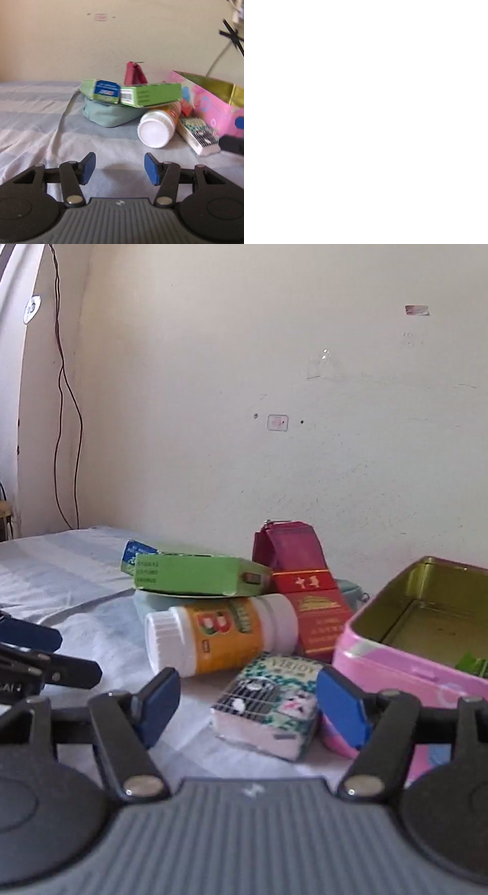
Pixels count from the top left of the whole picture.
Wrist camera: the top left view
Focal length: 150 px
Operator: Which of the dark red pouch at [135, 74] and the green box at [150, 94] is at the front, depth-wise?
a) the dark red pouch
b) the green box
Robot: b)
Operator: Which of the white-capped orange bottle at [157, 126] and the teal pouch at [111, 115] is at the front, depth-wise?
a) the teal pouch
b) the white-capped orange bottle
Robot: b)
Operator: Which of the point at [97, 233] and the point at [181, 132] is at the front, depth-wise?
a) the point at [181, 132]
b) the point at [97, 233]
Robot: b)
